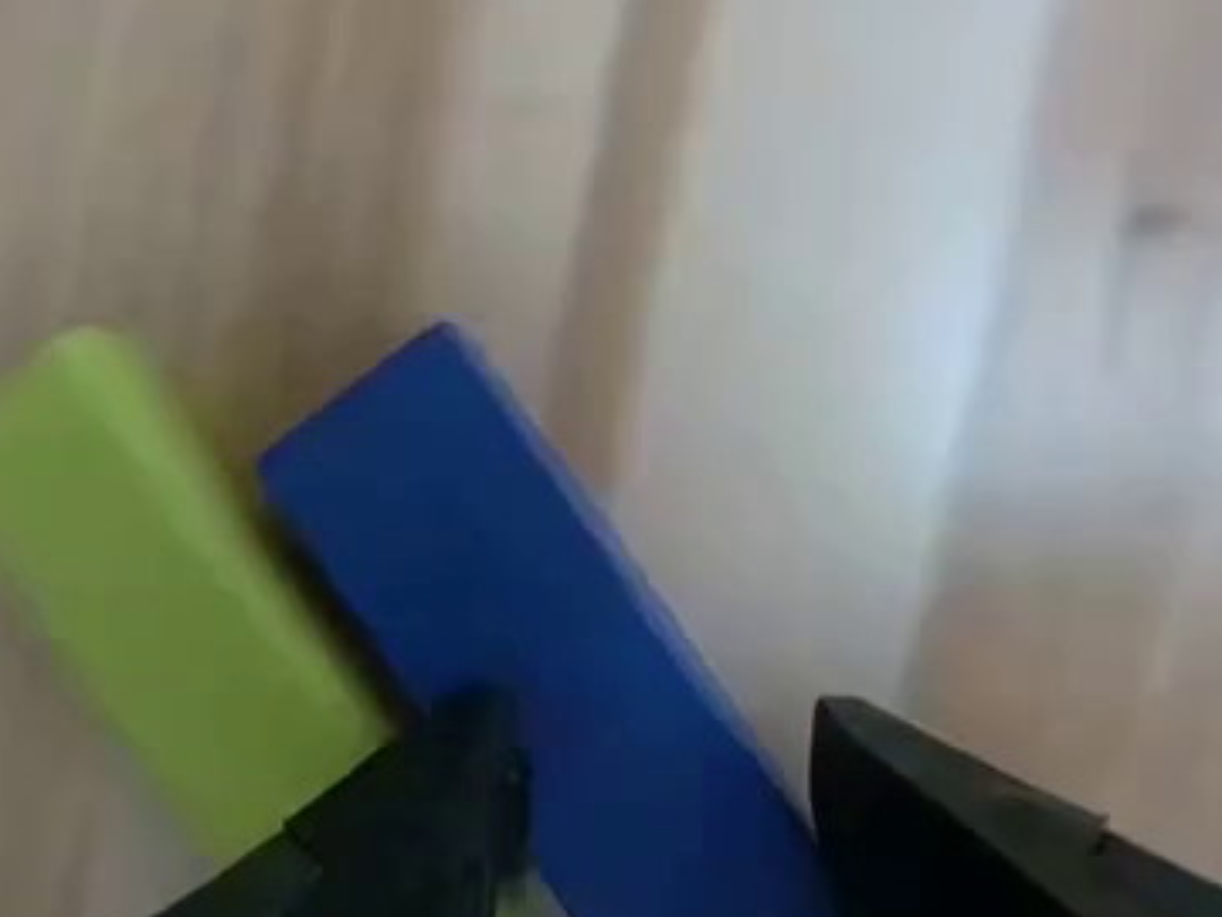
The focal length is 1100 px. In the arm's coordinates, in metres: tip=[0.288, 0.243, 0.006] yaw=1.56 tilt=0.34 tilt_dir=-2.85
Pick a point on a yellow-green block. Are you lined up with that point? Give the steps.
Yellow-green block: pixel (151, 626)
Spot straight below the gripper: (663, 736)
Gap right in the image ≈ -0.050 m
Gap up in the image ≈ 0.011 m
Image right, in the arm's axes = (cos(yaw), sin(yaw)) = (cos(1.56), sin(1.56)) = (0.011, 1.000)
Image up, in the arm's axes = (-sin(yaw), cos(yaw)) = (-1.000, 0.011)
Move = gap right * image right + gap up * image up = -0.050 * (0.011, 1.000) + 0.011 * (-1.000, 0.011) = (-0.012, -0.050) m
Target = tip + move = (0.288, 0.243) + (-0.012, -0.050) = (0.276, 0.193) m
Distance to move = sqrt((-0.012)^2 + (-0.050)^2) = 0.051 m
Lined up (within 0.02 m)? 0.051 >= 0.02, so no
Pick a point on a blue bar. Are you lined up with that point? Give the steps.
Blue bar: pixel (622, 796)
Spot straight below the gripper: (663, 736)
Gap right in the image ≈ -0.004 m
Gap up in the image ≈ -0.004 m
Image right, in the arm's axes = (cos(yaw), sin(yaw)) = (cos(1.56), sin(1.56)) = (0.011, 1.000)
Image up, in the arm's axes = (-sin(yaw), cos(yaw)) = (-1.000, 0.011)
Move = gap right * image right + gap up * image up = -0.004 * (0.011, 1.000) + (-0.004) * (-1.000, 0.011) = (0.004, -0.004) m
Target = tip + move = (0.288, 0.243) + (0.004, -0.004) = (0.292, 0.239) m
Distance to move = sqrt(0.004^2 + (-0.004)^2) = 0.006 m
Lined up (within 0.02 m)? 0.006 < 0.02, so yes
